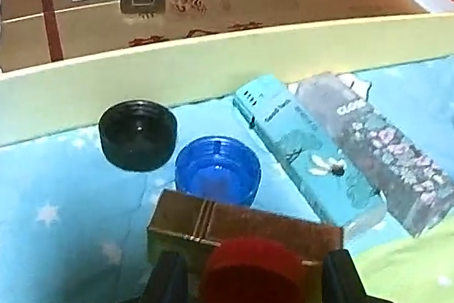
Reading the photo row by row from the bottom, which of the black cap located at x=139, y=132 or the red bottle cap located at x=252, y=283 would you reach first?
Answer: The red bottle cap
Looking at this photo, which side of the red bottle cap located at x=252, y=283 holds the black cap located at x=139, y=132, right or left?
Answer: Left
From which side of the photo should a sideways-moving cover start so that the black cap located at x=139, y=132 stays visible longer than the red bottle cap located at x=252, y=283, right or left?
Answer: Right
